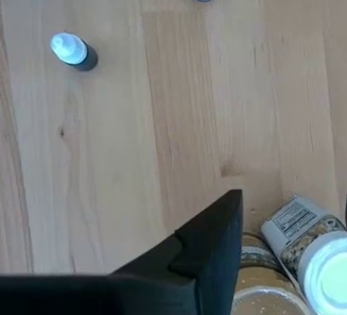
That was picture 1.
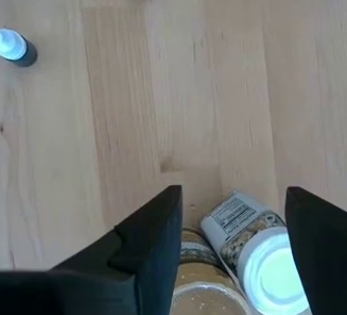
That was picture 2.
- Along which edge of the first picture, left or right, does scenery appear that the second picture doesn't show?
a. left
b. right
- a. left
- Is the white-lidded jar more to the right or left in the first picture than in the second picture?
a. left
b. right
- b. right
